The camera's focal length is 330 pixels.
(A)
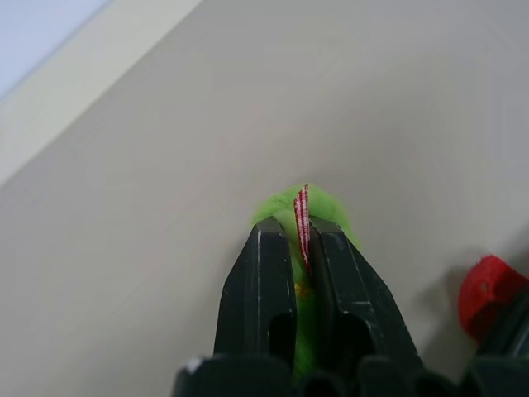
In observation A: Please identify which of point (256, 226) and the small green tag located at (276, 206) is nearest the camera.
Looks like point (256, 226).
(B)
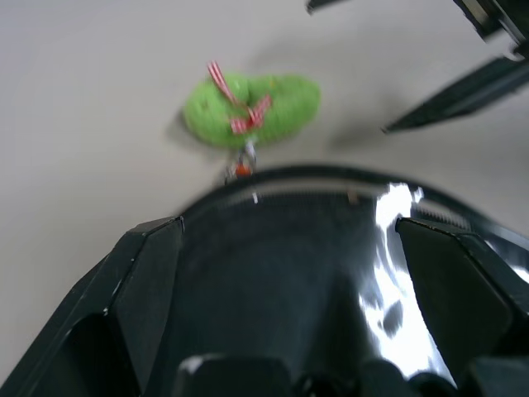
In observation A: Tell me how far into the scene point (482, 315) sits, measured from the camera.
I'd estimate 10.1 cm.
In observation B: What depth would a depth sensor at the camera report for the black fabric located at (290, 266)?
I'd say 11.7 cm.
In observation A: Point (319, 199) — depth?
About 10.6 cm.
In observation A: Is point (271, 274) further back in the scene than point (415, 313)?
Nope
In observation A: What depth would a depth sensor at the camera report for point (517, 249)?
About 10.9 cm from the camera.
